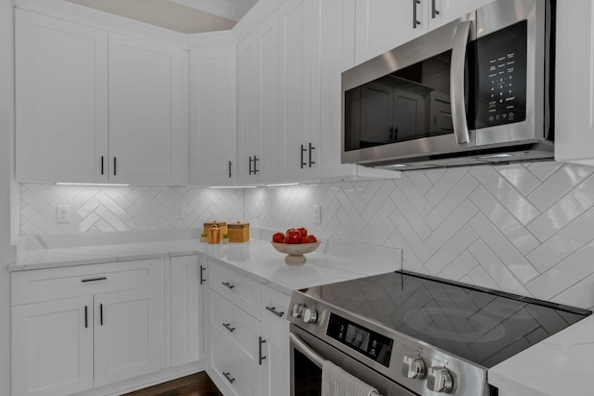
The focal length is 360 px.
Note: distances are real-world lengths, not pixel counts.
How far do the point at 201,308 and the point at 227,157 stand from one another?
1.12 meters

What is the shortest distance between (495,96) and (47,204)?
279 cm

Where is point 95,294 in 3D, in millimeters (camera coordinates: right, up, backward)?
(-1224, -588, -2197)

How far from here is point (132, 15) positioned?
2846 mm

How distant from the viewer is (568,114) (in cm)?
89

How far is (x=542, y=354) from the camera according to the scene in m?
0.83

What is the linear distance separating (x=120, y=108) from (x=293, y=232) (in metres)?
1.57

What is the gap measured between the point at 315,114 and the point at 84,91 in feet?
5.38

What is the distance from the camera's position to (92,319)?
86.1 inches

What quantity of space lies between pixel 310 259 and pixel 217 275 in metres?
0.61

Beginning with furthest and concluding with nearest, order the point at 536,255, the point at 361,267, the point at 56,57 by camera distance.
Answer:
the point at 56,57 > the point at 361,267 > the point at 536,255

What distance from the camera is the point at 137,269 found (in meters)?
2.32

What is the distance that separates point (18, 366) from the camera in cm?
200

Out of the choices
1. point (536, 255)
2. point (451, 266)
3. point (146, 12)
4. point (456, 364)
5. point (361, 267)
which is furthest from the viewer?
point (146, 12)

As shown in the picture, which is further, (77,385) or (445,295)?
(77,385)

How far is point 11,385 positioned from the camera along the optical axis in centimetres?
198

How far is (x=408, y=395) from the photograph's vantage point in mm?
919

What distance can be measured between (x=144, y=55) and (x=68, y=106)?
2.10ft

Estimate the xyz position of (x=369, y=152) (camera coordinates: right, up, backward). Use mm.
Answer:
(288, 181, -1421)

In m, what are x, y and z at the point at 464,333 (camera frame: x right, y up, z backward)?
(0.47, -0.38, -0.99)

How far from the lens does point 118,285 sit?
2264 mm

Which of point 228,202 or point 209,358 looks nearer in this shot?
point 209,358

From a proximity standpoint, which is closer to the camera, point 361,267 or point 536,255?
point 536,255
